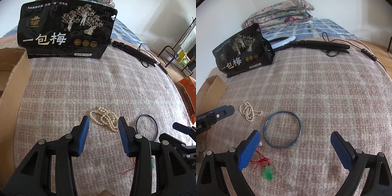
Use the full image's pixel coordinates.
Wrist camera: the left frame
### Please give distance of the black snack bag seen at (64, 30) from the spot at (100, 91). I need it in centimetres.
16.5 cm

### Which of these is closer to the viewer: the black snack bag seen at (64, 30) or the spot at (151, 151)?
The spot at (151, 151)

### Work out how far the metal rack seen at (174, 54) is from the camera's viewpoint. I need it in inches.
45.1 in

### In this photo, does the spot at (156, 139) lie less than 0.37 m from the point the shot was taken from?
Yes

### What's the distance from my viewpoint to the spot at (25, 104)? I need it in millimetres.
129 mm

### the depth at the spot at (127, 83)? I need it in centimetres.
23.0 cm

